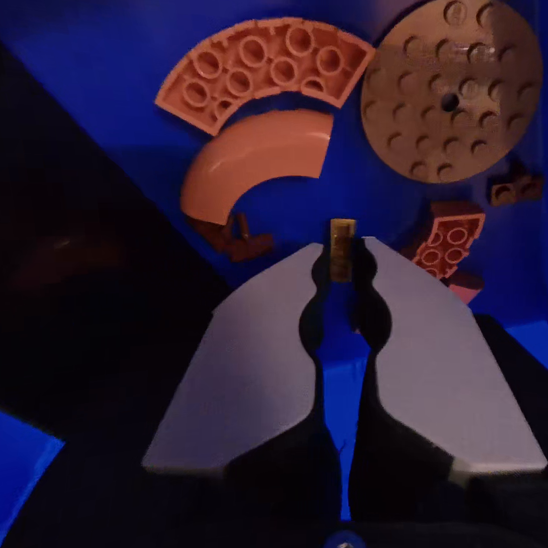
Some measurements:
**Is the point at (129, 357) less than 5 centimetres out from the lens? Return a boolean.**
false

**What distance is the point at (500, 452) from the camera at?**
around 5.9 centimetres

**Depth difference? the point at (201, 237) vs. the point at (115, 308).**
around 3.1 centimetres

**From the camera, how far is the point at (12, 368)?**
around 9.1 centimetres

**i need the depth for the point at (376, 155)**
around 11.9 centimetres

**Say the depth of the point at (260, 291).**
around 10.4 centimetres

